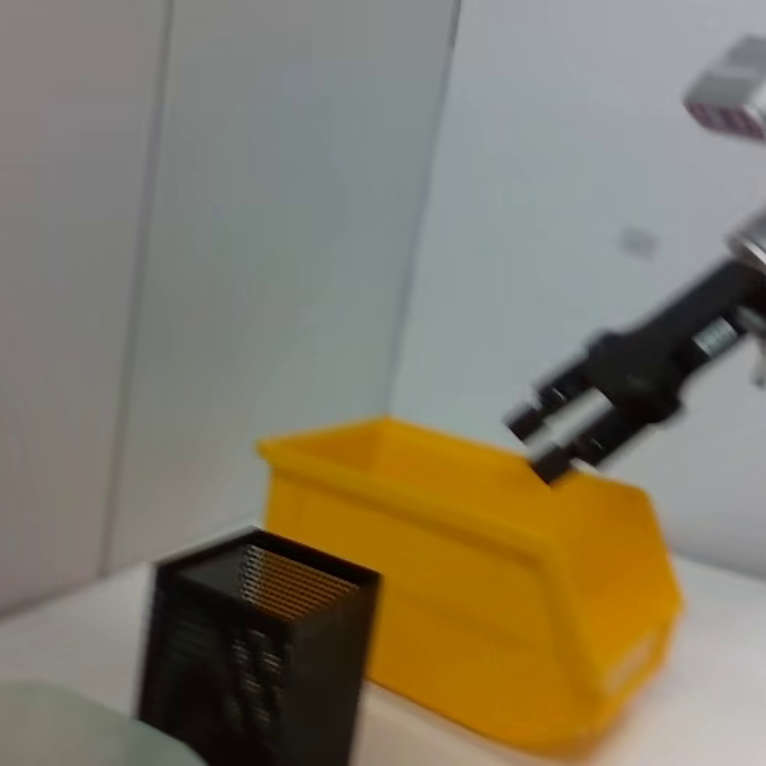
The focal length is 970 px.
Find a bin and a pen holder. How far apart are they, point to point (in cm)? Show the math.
Bin: pixel (490, 589), depth ≈ 48.6 cm
Pen holder: pixel (251, 648), depth ≈ 37.3 cm
Offset in the image plane ≈ 11.7 cm
Depth offset = 48.6 − 37.3 = 11.3 cm
Total distance = √(offset in the image plane² + depth offset²) = √(11.7² + 11.3²) = 16.3 cm
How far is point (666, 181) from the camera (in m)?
0.835
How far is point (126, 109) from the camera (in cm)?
57.1
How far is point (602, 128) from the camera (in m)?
0.854
